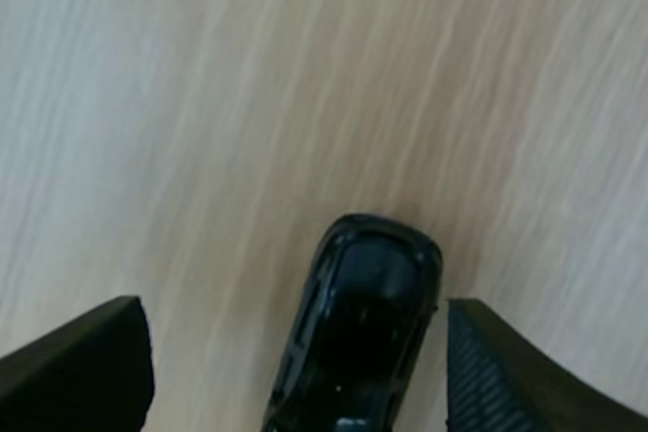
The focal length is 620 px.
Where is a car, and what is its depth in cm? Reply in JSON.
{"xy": [349, 380], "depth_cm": 12.9}
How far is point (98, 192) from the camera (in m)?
0.151
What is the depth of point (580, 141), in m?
0.144
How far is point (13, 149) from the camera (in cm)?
15.1
